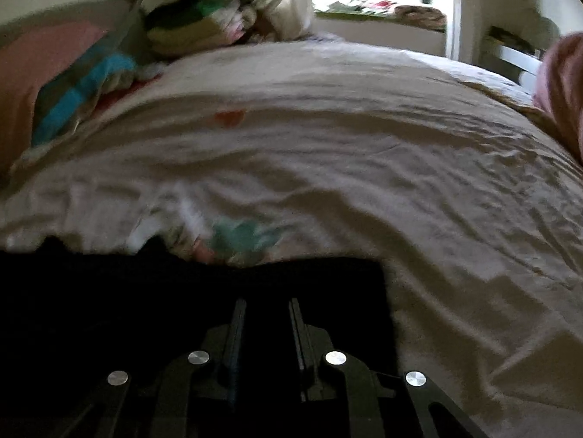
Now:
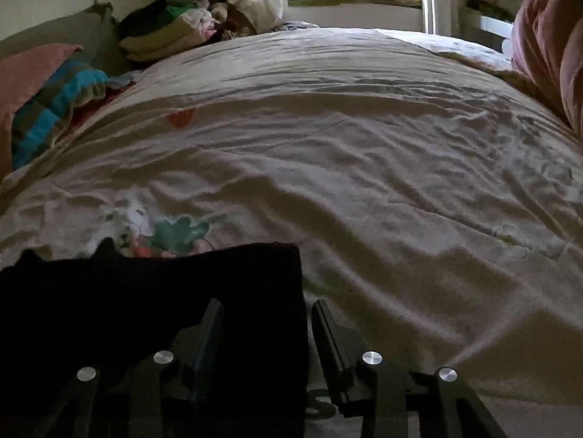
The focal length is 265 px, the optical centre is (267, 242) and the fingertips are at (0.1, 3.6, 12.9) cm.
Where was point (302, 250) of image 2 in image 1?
[382, 267]
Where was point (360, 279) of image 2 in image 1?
[430, 297]
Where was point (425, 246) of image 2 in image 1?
[479, 271]
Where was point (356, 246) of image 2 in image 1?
[426, 267]
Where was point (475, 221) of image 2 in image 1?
[512, 252]
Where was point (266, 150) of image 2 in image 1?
[328, 164]
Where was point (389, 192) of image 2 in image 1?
[445, 220]
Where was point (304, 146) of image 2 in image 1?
[365, 165]
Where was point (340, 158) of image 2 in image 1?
[400, 182]
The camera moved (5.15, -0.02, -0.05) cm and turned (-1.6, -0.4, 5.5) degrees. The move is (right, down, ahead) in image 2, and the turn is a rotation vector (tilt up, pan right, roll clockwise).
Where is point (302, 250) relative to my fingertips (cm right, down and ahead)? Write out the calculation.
In image 1: (382, 267)
Lens distortion: too large to triangulate
Depth by eye ≈ 15.6 cm
Right of the camera = (x − centre x) × depth / focal length = (302 − 267) × 15.6 / 265 = 2.1 cm
Down from the camera = (y − centre y) × depth / focal length = (250 − 242) × 15.6 / 265 = 0.5 cm
From the fingertips = (right, down, depth) − fingertips = (2.1, 0.5, 15.6) − (0.1, 3.6, 12.9) = (2.0, -3.1, 2.7) cm
Would closing now pinch that exact spot? no
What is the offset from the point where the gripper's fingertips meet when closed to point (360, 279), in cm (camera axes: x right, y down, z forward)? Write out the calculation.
In image 1: (430, 297)
Lens distortion: too large to triangulate
Depth by eye ≈ 13.4 cm
Right of the camera ≈ 4.9 cm
Down from the camera ≈ 2.0 cm
From the fingertips = (right, down, depth) − fingertips = (4.9, 2.0, 13.4) − (0.1, 3.6, 12.9) = (4.8, -1.6, 0.5) cm
Would closing now pinch that exact spot? maybe
